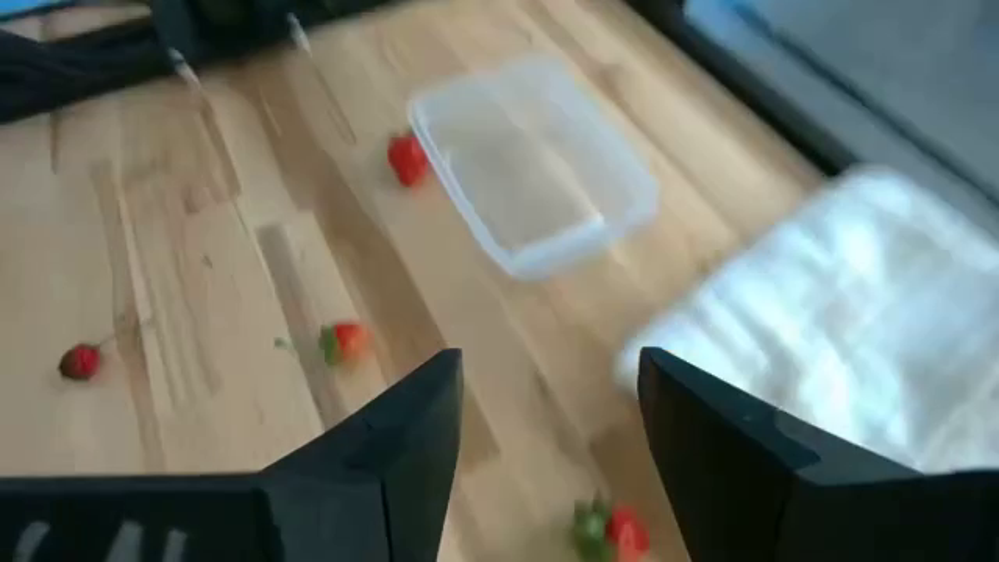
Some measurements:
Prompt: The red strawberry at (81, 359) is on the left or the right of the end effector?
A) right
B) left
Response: B) left

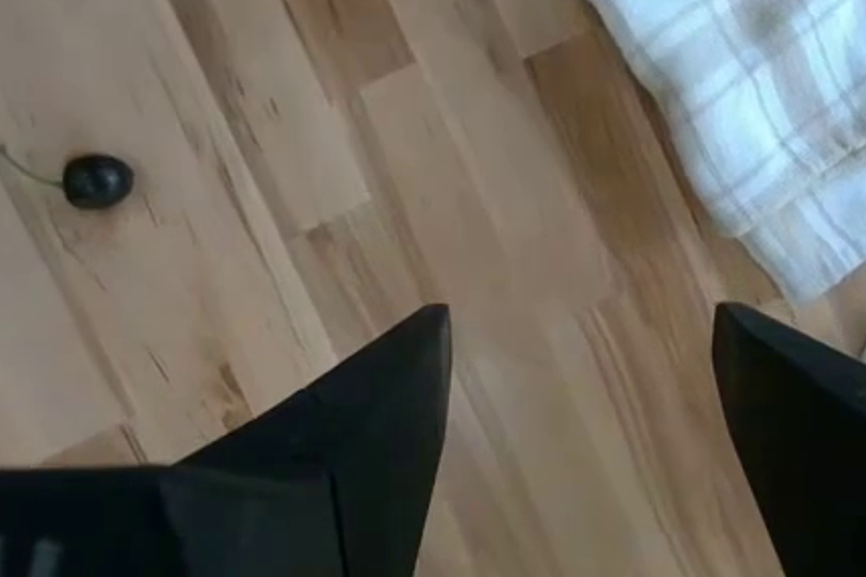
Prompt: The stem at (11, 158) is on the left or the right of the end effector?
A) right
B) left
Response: B) left

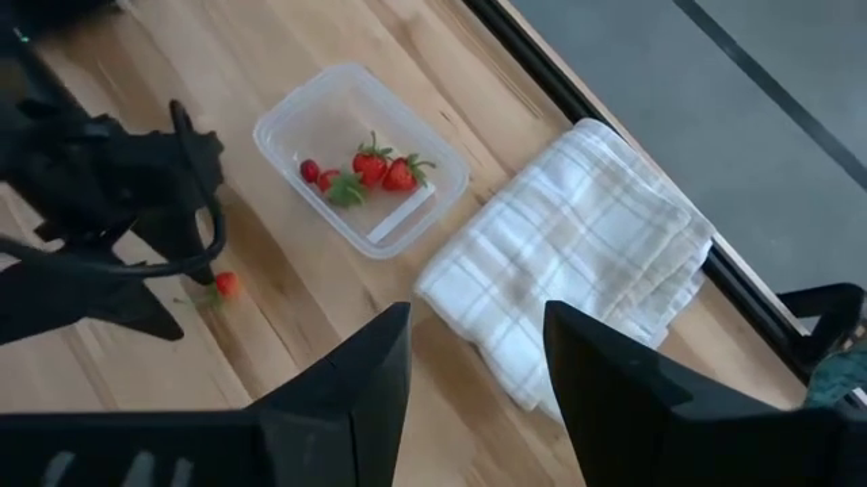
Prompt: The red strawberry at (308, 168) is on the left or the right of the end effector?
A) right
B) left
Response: B) left

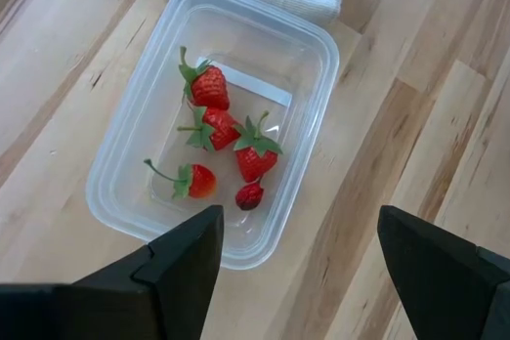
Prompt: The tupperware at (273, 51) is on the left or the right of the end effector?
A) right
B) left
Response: B) left

